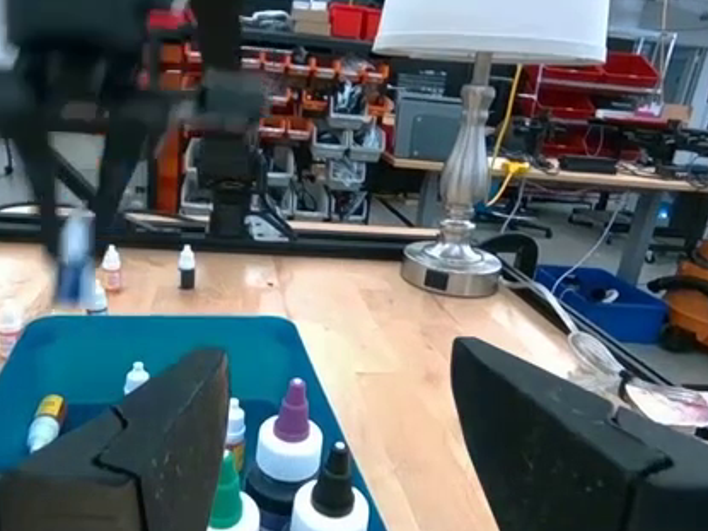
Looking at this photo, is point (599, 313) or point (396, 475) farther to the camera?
point (599, 313)

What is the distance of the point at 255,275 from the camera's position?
0.681 metres

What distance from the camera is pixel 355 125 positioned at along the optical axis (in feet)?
7.395

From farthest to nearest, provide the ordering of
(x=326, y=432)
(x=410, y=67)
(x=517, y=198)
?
(x=517, y=198), (x=410, y=67), (x=326, y=432)

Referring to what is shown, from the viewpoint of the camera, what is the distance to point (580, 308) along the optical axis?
2.573 meters

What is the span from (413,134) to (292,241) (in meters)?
1.596

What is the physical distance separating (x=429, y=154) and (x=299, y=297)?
1759 millimetres

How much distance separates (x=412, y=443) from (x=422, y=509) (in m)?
0.066

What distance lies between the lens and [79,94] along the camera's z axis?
0.792 ft

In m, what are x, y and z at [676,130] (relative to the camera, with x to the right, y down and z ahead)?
(1.657, -0.701, 3.073)

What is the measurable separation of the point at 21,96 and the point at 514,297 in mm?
610

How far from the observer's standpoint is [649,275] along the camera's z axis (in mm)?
3251

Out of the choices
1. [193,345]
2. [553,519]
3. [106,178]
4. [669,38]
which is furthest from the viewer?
[669,38]

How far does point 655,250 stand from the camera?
354.8 cm

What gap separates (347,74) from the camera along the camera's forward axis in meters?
2.212

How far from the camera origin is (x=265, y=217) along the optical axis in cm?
81.0

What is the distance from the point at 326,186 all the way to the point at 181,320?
79.04 inches

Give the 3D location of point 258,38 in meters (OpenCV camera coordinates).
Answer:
(-0.372, -0.875, 2.097)

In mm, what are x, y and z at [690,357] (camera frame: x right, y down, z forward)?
(1497, 414, 2676)

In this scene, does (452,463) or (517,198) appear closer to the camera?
(452,463)

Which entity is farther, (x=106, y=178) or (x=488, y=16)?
(x=488, y=16)

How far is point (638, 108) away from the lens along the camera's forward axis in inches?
140.54

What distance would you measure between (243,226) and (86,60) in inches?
20.75
